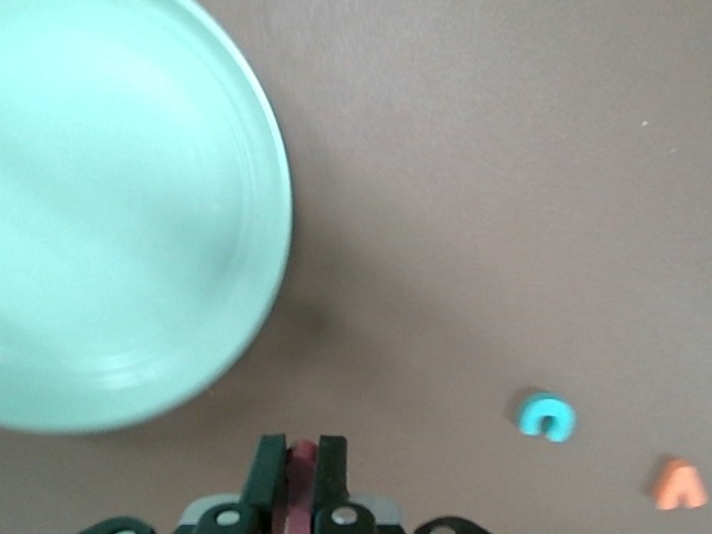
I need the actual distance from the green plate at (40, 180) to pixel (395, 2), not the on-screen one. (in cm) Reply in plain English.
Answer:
About 16.8 cm.
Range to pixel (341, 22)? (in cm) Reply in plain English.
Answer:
Approximately 24.7 cm.
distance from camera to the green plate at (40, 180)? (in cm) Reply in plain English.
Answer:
Around 24.7 cm.
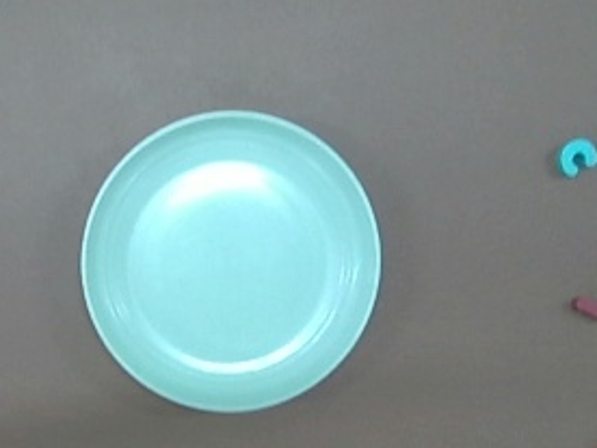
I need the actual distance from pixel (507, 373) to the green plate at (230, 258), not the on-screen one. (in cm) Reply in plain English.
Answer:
About 21.2 cm.
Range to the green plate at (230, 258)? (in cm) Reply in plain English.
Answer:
Approximately 57.6 cm.
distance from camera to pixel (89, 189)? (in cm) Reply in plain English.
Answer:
Around 56.4 cm.
